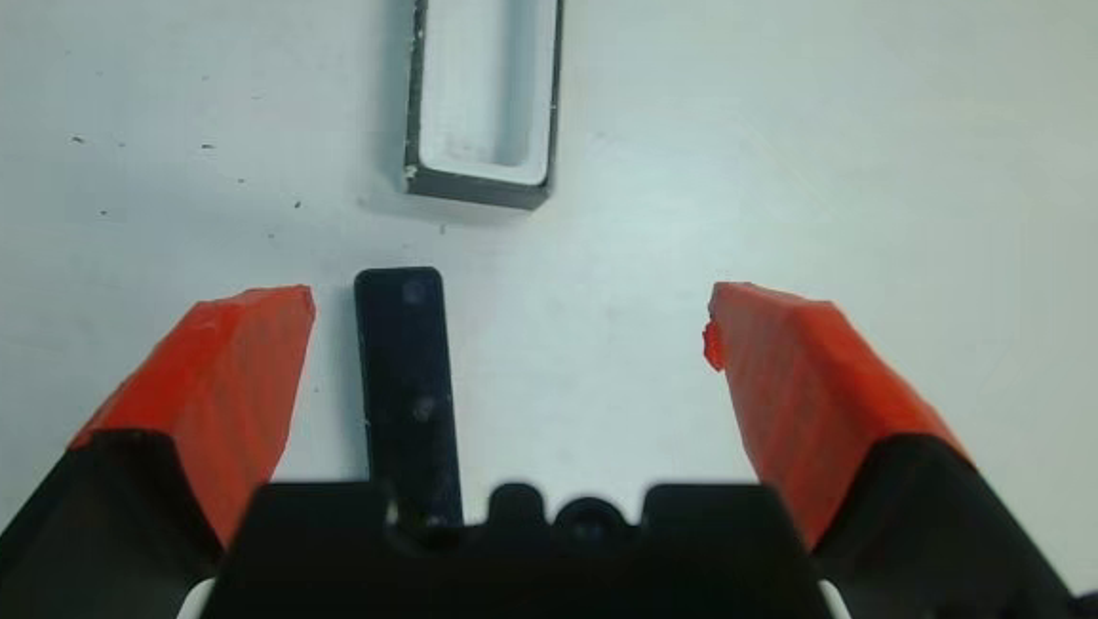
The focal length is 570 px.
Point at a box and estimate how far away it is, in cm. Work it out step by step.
Pixel: (484, 33)
Edges: (413, 29), (561, 38)
Size in the image = √((561 − 413)² + (38 − 29)²) = 148 px
Physical size ≈ 4.7 cm
Distance from the camera = focal length × physical size / size in the image = 570 × 4.7 / 148 = 18.1 cm
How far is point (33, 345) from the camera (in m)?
0.17
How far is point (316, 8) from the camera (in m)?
0.19
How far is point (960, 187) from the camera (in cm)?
25.2
